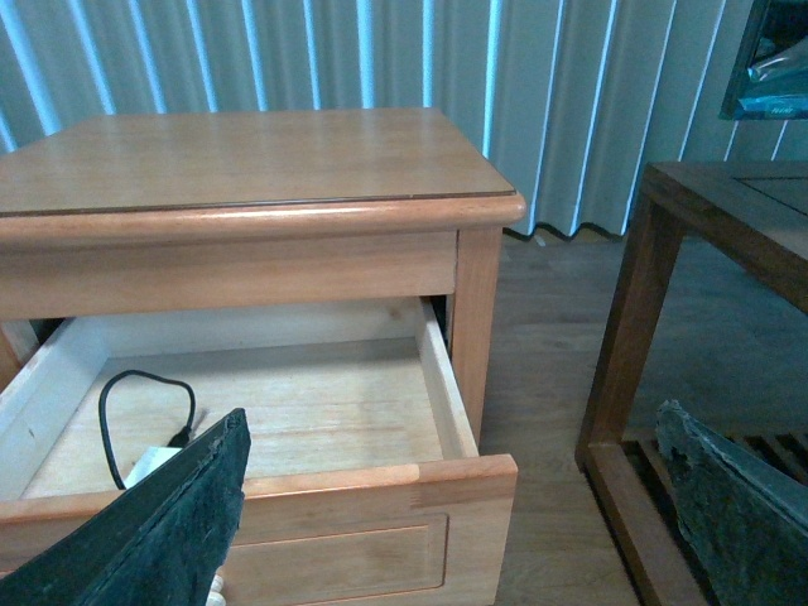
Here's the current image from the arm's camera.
What lateral offset do the fingertips have to make up to be aligned with the drawer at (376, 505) in inches? Leave out the unit. Use signs: + is right.
-0.9
up or down, tool frame, gripper line to the drawer, how far
Give it in inches. Leave out the unit. Count down as positive.
+6.3
How far off is the drawer from whoever took this picture in inches? Leave out the unit.
10.8
